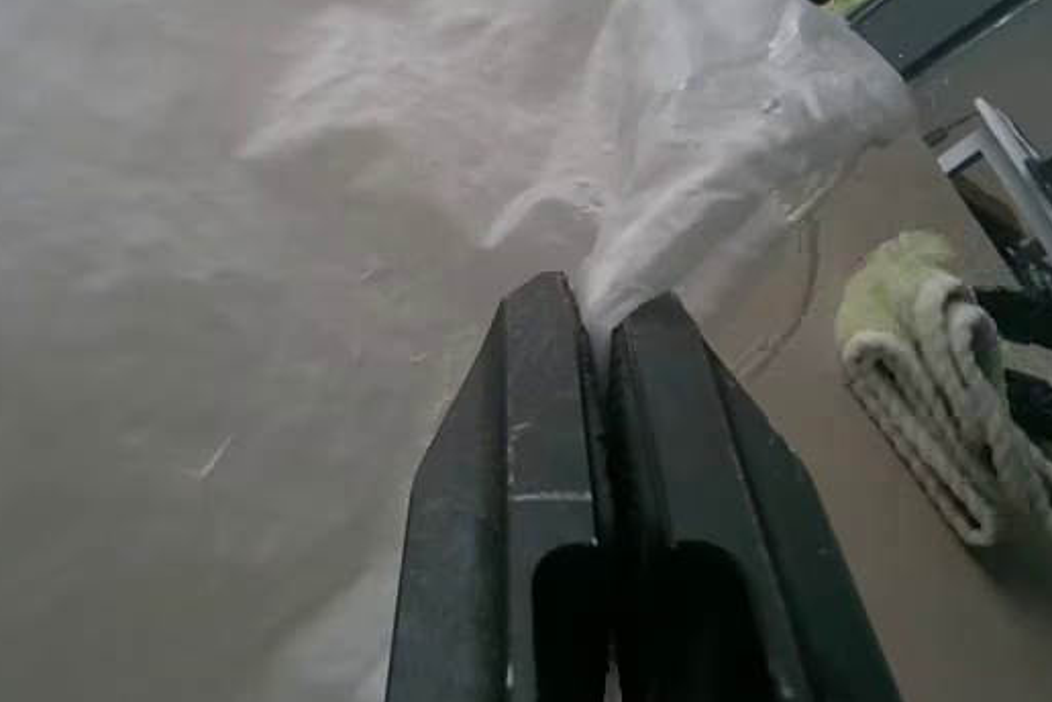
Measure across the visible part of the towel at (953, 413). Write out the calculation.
Physical size ~ 13.1 cm
Edge pixels: (868, 260), (1011, 517)
Size in the image = sqrt((1011 - 868)**2 + (517 - 260)**2) = 294 px
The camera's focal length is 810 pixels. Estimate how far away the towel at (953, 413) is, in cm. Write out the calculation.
Depth = focal length * physical size / size in the image = 810 * 13.1 / 294 = 36.1 cm
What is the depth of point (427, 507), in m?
0.06
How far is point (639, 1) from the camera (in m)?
0.14
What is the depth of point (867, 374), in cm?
35.0
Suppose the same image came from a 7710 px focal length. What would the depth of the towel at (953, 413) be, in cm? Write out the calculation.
Depth = focal length * physical size / size in the image = 7710 * 13.1 / 294 = 343.5 cm
